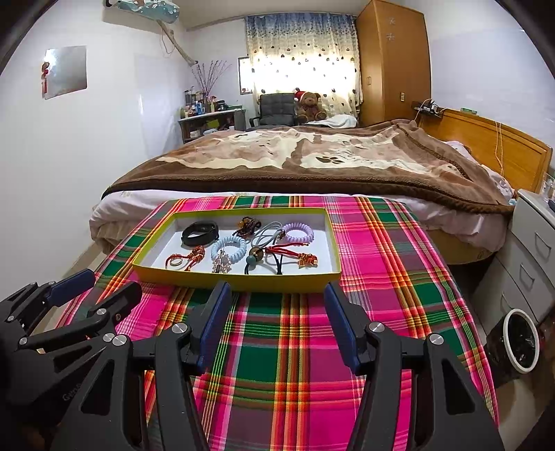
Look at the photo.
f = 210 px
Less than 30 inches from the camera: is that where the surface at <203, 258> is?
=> Yes
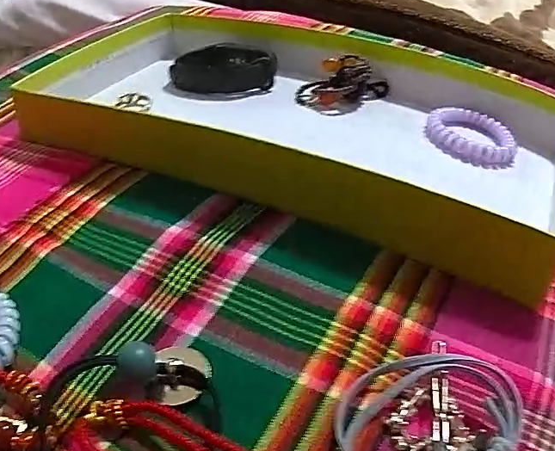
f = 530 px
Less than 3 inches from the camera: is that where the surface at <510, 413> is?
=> No
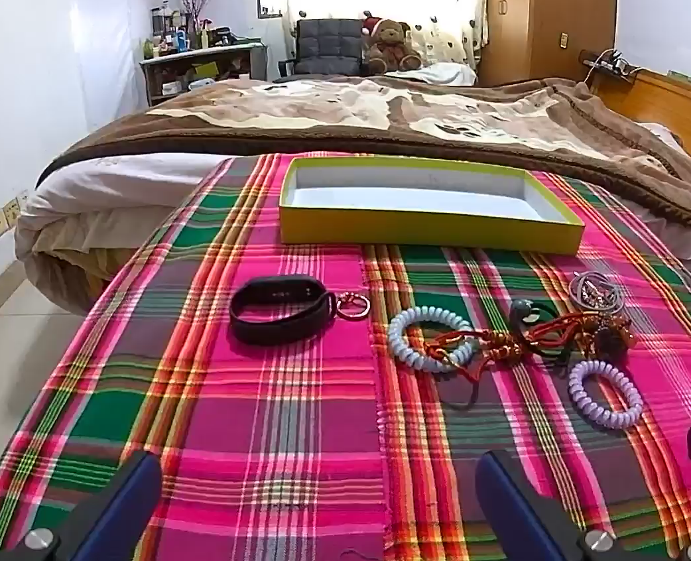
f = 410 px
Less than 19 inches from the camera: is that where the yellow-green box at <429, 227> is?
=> Yes
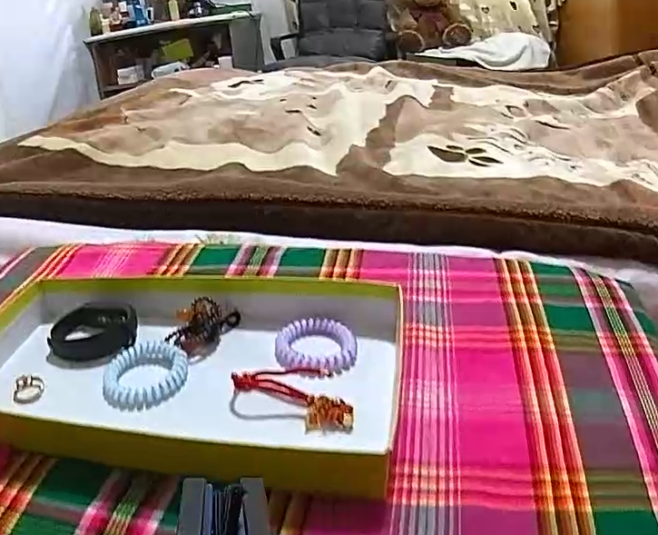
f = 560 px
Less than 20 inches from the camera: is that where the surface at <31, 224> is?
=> No
